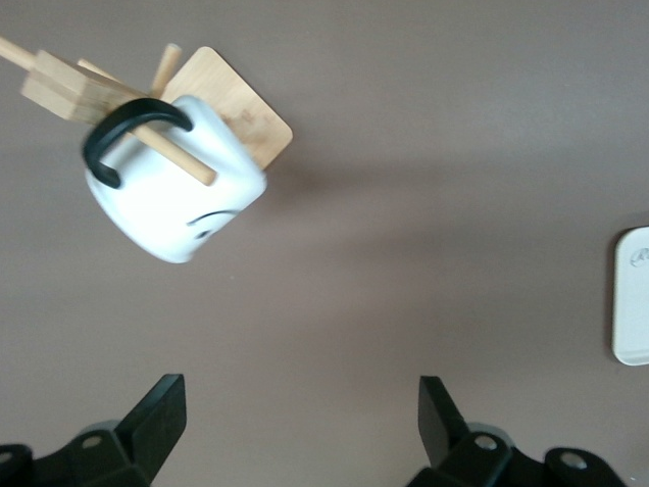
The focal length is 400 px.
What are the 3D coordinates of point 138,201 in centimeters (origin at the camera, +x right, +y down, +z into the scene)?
(-12.3, -2.8, 26.1)

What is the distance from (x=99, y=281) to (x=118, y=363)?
129mm

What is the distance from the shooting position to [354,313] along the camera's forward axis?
1.929 ft

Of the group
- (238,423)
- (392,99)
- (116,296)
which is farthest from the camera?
(238,423)

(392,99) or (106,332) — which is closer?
(392,99)

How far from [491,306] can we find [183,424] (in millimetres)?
541

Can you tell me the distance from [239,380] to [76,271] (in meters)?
0.28

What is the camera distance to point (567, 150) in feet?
1.82

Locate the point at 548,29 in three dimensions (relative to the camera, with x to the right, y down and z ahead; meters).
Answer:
(0.298, -0.286, 0.522)

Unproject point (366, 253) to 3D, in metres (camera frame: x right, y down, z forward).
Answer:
(0.061, 0.015, 0.571)

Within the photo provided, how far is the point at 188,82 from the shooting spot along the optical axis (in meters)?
0.51

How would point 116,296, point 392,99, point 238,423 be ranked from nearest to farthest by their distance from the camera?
point 392,99
point 116,296
point 238,423

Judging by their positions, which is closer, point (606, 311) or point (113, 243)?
point (113, 243)

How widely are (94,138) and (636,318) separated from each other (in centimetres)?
74.2

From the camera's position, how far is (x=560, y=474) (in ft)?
0.29

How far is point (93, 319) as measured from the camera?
1.882 feet

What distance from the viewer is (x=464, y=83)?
0.53 m

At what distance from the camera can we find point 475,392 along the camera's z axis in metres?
0.62

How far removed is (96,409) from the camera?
0.60m

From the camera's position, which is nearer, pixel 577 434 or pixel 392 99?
pixel 392 99

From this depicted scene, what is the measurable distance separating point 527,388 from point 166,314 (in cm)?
57.1

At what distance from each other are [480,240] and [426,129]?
0.586 ft

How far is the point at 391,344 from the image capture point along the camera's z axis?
59.9 centimetres
